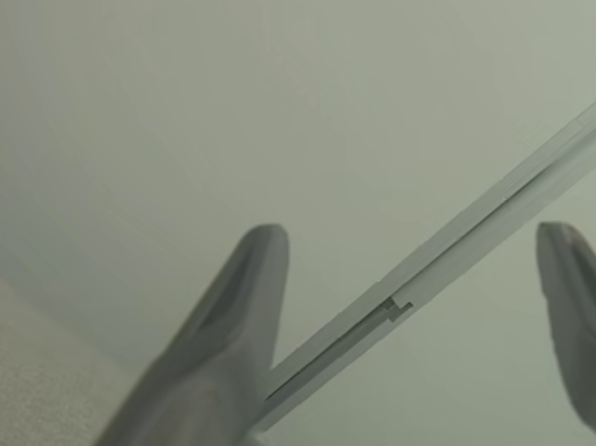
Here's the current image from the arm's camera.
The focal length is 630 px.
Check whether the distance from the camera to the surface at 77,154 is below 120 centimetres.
yes
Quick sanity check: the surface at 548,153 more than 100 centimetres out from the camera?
no
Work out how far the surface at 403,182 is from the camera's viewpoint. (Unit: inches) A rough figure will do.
28
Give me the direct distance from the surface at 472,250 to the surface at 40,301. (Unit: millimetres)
474
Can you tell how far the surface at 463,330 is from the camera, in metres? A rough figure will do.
0.80
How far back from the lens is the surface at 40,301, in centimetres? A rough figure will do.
72
